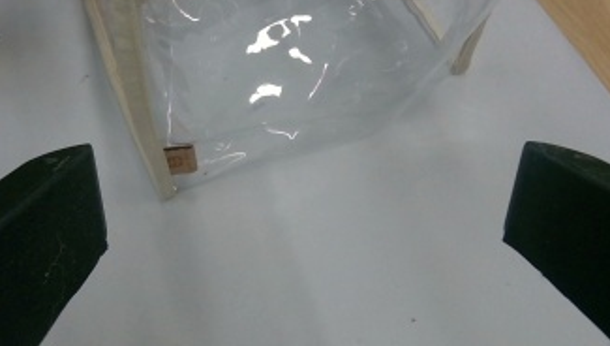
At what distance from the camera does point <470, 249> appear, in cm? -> 27.7 centimeters
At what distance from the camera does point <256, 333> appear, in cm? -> 25.4 centimeters
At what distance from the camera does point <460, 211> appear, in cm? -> 28.5 centimeters
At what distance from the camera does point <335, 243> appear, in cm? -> 27.4 centimeters
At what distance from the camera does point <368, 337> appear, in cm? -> 25.7 centimeters
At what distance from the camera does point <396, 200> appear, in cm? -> 28.5 centimeters
